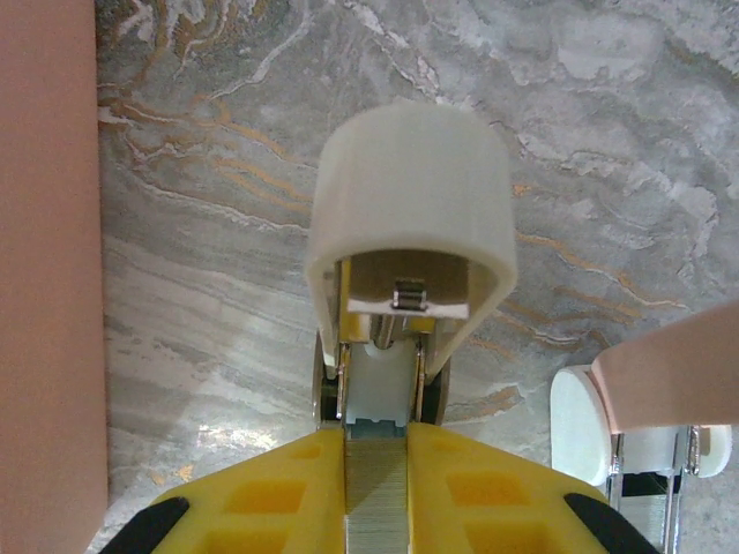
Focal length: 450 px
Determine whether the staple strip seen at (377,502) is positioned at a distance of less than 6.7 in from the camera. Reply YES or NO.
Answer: YES
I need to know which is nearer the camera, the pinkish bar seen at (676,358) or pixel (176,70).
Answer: The nearer one is the pinkish bar seen at (676,358).
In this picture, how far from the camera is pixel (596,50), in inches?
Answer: Looks like 4.1 in.
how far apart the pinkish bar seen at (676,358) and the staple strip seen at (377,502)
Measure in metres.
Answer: Looks like 0.061 m.
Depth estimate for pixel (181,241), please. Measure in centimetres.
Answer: I'd say 10.9 cm.
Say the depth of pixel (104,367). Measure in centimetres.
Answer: I'd say 11.3 cm.
